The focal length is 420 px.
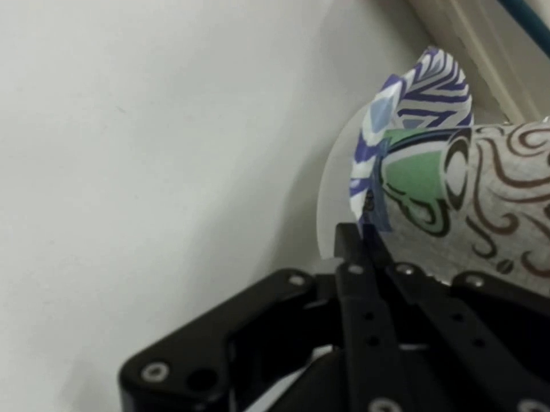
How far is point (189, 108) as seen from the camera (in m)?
0.200

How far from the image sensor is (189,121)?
20.1 centimetres

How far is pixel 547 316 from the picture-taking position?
0.103 meters

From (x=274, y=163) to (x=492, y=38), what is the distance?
152 mm

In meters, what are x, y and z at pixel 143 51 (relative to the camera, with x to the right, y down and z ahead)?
(-0.057, -0.067, 0.182)

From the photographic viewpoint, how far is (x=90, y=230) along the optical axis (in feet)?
0.597

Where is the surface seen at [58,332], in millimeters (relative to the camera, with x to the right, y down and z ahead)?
(-93, 55, 182)

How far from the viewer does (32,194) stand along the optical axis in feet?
0.546

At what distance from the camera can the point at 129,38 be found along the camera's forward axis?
0.178m

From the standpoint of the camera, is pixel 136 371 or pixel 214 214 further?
pixel 214 214

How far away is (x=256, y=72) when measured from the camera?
0.719 ft

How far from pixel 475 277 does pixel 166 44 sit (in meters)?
0.156

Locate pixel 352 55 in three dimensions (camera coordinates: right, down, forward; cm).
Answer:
(4.8, -9.3, 26.0)

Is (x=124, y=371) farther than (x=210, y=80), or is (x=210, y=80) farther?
(x=210, y=80)

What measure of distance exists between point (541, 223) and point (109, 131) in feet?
0.550

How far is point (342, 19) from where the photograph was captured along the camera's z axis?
25.0cm

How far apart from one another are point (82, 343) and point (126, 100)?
10.9 centimetres

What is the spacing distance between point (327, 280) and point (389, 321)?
3.7 cm

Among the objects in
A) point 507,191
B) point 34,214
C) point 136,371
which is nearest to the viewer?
point 136,371

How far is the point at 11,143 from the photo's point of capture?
0.520 ft

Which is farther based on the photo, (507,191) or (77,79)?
(77,79)

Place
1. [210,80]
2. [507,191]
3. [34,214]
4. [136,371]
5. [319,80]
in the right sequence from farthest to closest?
[319,80] → [210,80] → [34,214] → [507,191] → [136,371]

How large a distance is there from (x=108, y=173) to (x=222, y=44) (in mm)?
82
